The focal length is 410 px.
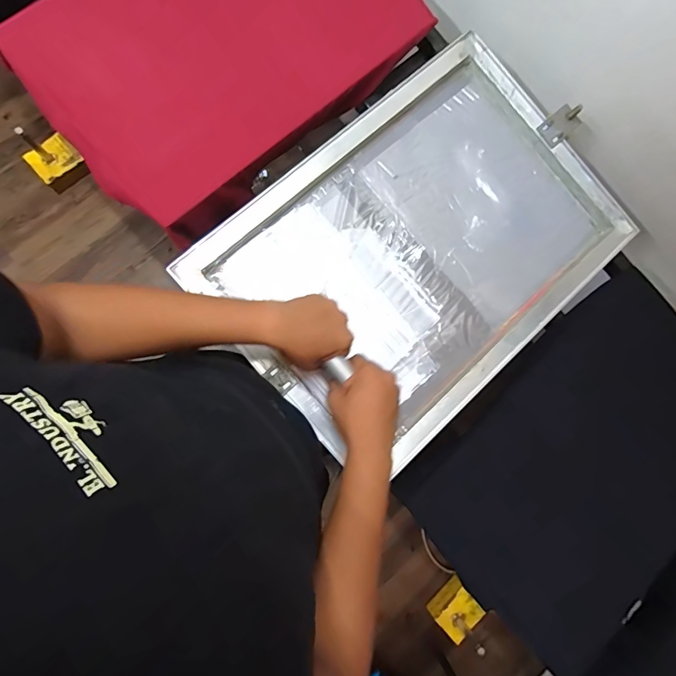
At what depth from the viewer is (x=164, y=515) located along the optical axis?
403 mm

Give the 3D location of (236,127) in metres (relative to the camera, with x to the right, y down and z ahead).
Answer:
(-0.179, -0.371, 0.730)

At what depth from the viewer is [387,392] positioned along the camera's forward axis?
0.524 meters

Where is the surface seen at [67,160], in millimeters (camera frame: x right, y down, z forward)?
(-426, -281, 651)

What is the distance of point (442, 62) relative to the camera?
71.2 cm

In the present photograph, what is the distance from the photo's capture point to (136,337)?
0.400 metres

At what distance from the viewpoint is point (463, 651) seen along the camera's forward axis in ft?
4.972

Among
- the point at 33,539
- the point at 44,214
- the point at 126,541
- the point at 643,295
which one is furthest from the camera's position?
the point at 44,214

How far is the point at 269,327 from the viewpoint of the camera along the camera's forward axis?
46.4 centimetres

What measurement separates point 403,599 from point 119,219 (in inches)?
66.19

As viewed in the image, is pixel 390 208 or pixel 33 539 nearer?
pixel 33 539

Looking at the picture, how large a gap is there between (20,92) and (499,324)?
68.02 inches

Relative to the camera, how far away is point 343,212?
0.689 m

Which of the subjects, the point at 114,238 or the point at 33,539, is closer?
the point at 33,539

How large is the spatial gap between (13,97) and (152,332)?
1583 mm

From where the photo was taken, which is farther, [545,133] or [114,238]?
[114,238]

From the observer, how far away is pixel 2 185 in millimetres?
1385

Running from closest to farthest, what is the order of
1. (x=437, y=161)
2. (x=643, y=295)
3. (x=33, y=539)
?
(x=33, y=539) < (x=643, y=295) < (x=437, y=161)

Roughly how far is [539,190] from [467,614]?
732mm

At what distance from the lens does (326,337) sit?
1.627ft

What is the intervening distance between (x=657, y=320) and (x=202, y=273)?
2.259 ft

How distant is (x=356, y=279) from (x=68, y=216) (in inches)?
49.37

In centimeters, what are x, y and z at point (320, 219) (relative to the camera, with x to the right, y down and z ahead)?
(-2.9, -19.5, 68.1)
